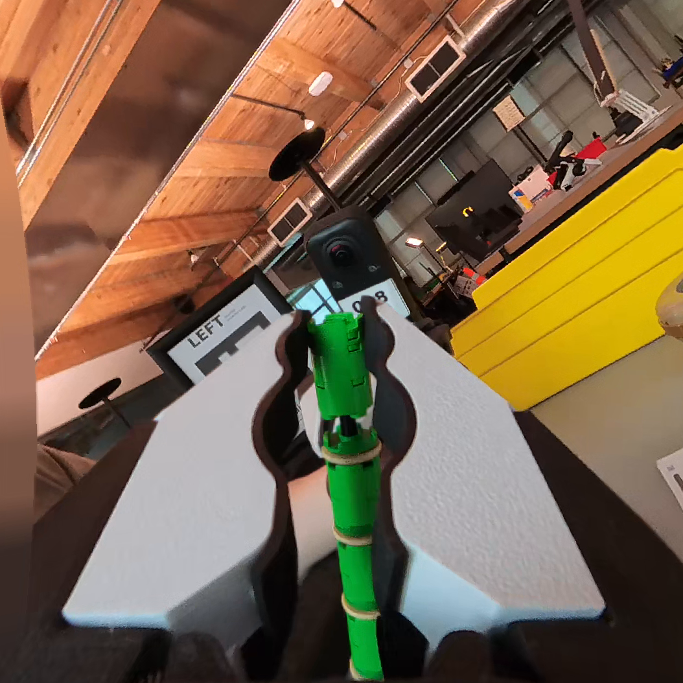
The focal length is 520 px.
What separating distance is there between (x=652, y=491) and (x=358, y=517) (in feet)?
0.588

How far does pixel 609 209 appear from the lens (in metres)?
0.558

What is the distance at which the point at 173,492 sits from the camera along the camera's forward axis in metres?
0.079

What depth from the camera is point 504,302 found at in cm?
43.8

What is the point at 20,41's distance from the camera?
122.16 inches

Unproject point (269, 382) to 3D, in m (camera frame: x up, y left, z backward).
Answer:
(-0.009, 0.015, -0.103)

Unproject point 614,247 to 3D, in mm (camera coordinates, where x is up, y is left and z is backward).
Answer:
(68, -201, -390)

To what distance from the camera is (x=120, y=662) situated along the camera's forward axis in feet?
0.188

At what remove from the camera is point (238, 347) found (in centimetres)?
93.4

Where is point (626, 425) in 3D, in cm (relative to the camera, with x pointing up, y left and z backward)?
(-5.4, -17.8, -32.5)

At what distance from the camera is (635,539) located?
0.072 metres

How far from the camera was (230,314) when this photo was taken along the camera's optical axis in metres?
0.939

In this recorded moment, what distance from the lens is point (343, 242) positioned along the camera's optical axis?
0.326m
